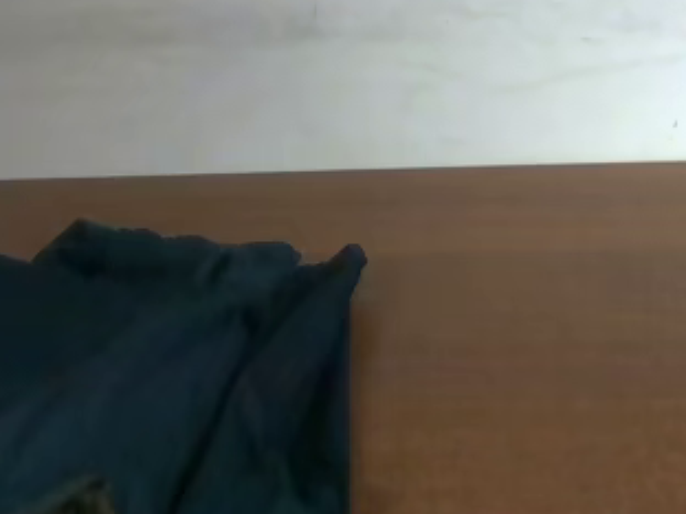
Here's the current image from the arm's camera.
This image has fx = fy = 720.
**Question:** what is distance of the spot at pixel [89, 512] to the camera
Report lengths in centimetres.
**Answer:** 9.5

**Question:** Distance of the spot at pixel [238, 495] relative to the spot at pixel [423, 466]? Report lengths in centimetres.
**Answer:** 8.6

**Question:** Please report the distance between the lens and the spot at pixel [423, 466]. Report lengths in centimetres.
**Answer:** 32.7

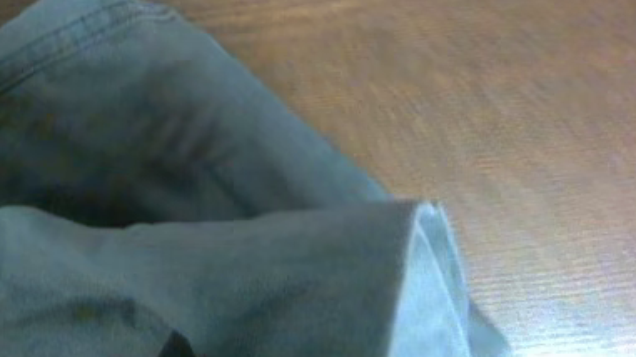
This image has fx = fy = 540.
**Question:** what is distance of the spot at pixel [479, 164] to the camera
Report lengths in centimetres.
**Answer:** 23.7

**Question:** Distance of the spot at pixel [424, 154] relative to the spot at pixel [409, 82]? Report lengths in centimetres.
**Answer:** 3.1

**Question:** Please report the distance between the lens and the spot at pixel [104, 226]. Report lengths in centimetres.
**Answer:** 21.3

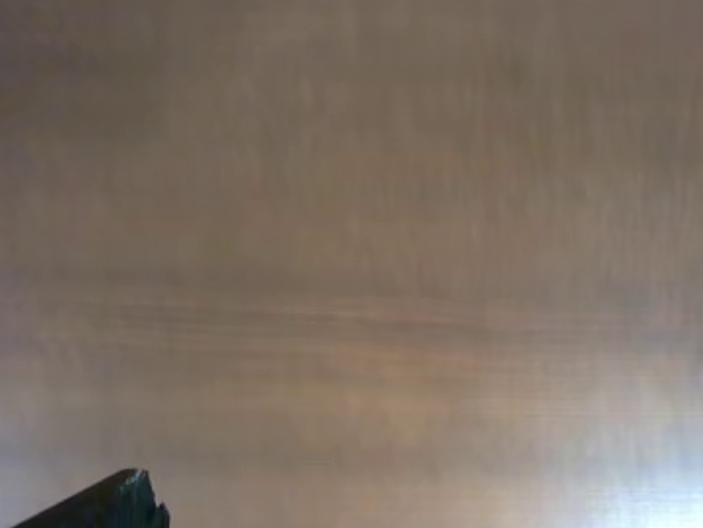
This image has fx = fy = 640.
**Question:** what is distance of the spot at pixel [188, 393] to the camera
Report lengths in centimetres.
**Answer:** 35.1

**Question:** Distance of the spot at pixel [347, 237] relative to the spot at pixel [219, 136]? Report lengths in centimetres.
**Answer:** 8.8

**Question:** Please report the distance between the lens and the spot at pixel [420, 199]. Report lengths in centimetres.
**Answer:** 34.1

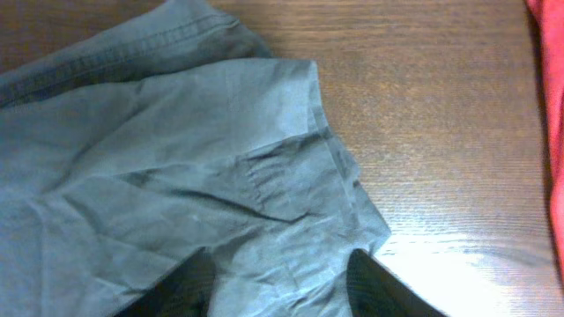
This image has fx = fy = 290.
**Question:** what is distance of the spot at pixel [460, 114] to the camera
Report lengths in centimetres.
**Answer:** 21.7

**Question:** Distance of the spot at pixel [86, 37] relative to the spot at pixel [111, 217]? Report lengths in centimetres.
**Answer:** 13.6

**Question:** Please report the distance between the lens and the spot at pixel [25, 68]. Report lengths in centimetres.
**Answer:** 20.9

